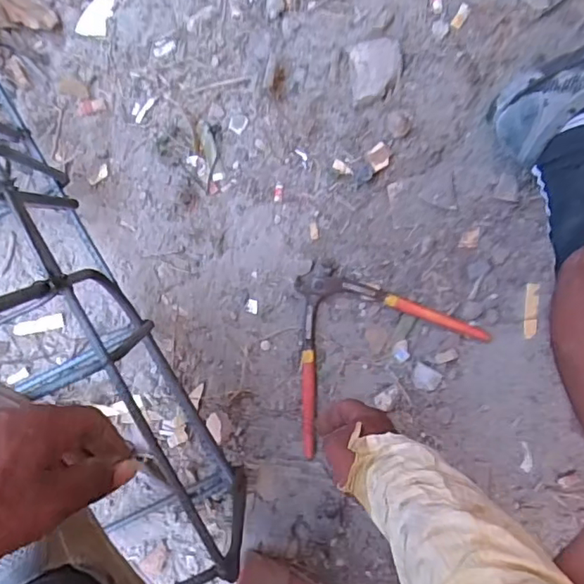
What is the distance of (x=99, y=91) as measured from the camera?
614mm

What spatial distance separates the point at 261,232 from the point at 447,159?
22.2cm

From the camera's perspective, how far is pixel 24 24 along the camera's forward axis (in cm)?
60.0

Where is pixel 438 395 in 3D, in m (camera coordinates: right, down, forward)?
(0.163, 0.116, 0.616)

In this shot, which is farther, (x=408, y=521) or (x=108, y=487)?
(x=408, y=521)

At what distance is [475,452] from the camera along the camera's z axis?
61.4 cm

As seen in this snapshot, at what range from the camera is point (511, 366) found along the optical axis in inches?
24.31

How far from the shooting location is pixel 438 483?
38.6 centimetres

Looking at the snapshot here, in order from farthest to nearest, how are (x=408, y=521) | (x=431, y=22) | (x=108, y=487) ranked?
(x=431, y=22)
(x=408, y=521)
(x=108, y=487)

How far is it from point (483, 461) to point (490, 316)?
0.529ft

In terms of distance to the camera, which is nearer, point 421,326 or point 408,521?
point 408,521

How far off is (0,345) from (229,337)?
260mm

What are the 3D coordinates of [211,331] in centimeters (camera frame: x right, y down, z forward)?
(-9.2, 4.4, 62.8)

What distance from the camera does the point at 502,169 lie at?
23.45 inches

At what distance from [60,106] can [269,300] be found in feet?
1.047

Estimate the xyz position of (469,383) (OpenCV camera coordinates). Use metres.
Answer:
(0.199, 0.103, 0.617)

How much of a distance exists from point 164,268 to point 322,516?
1.081 ft

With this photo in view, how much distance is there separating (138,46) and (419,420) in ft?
1.711

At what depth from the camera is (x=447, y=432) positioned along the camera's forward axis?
61.6cm

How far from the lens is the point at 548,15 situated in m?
0.586

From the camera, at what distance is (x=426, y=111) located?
1.946 ft

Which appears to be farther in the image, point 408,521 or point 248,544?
point 248,544

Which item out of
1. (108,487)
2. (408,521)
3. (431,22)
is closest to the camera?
(108,487)
